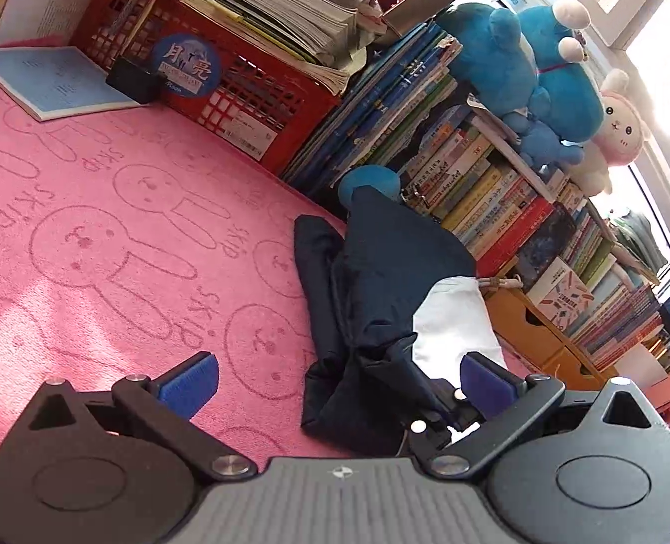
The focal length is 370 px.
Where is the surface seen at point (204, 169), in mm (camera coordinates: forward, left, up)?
(353, 133, 104)

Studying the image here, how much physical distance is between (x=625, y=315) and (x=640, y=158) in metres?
0.367

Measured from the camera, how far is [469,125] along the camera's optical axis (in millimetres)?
476

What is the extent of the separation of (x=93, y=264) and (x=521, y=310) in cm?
61.4

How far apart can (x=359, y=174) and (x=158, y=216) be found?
10.71 inches

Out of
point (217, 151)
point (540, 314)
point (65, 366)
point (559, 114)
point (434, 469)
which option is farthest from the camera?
point (540, 314)

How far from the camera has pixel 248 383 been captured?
0.647 feet

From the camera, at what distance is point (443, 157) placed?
495 millimetres

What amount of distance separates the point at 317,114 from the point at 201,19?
190 mm

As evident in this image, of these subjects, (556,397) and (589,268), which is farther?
(589,268)

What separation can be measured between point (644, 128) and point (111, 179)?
911 mm

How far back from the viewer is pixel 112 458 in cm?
5.5

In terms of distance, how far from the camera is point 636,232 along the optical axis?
0.604 metres

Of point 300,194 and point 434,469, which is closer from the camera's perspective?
point 434,469

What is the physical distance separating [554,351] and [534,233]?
0.821 ft

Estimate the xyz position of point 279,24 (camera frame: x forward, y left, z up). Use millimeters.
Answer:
(327, 60, 259)

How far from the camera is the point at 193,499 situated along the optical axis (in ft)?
0.166

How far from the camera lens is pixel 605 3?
0.440 m

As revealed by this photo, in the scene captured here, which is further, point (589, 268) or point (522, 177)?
point (589, 268)

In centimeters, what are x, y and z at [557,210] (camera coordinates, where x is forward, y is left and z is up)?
(55.8, -38.4, 10.5)

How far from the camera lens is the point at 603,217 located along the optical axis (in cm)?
61.0

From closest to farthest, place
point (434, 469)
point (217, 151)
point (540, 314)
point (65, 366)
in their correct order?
point (434, 469), point (65, 366), point (217, 151), point (540, 314)

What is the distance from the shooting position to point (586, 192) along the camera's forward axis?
549mm
